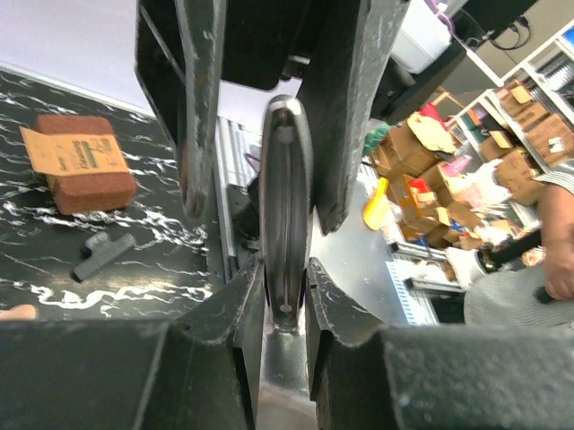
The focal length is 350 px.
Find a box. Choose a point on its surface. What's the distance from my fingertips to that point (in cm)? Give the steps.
Where the fingertips would meet: pixel (283, 263), depth ~ 14.9 cm
Box: pixel (515, 175), depth ~ 333.6 cm
Ahead = object depth - fingertip depth = 333.6 - 14.9 = 318.7 cm
Right of the fingertips ~ 218.8 cm
Down from the fingertips ~ -43.5 cm
Total distance = sqrt(ahead**2 + right**2 + down**2) = sqrt(318.7**2 + 218.8**2 + (-43.5)**2) = 389.0 cm
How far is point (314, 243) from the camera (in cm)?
79.8
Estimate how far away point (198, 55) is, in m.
0.09
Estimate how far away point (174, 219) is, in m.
0.61
